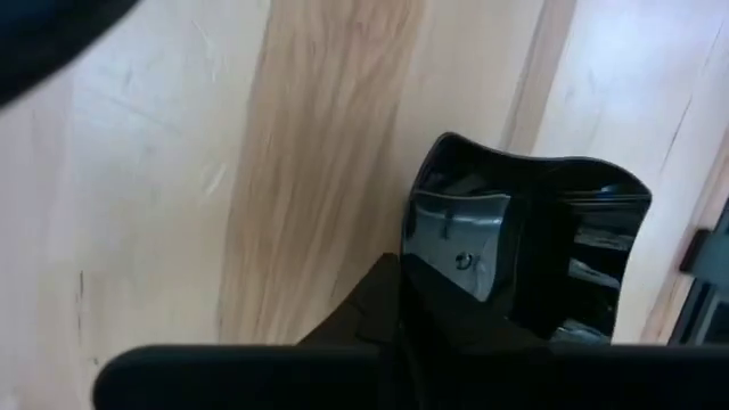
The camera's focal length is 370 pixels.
If I'm looking through this camera, how far away is the surface at <630, 218>? I need it in meters.
0.109 m

Is the surface at <260, 305> more in the foreground than the surface at <445, 304>?
no

Quick one: depth of the surface at <394, 140>? I need it in meters.
0.127 m

depth from camera for the surface at <72, 203>
I need it in meters.
0.103 m

Check whether the distance from the camera to the surface at <531, 17> is below 0.06 m.
no

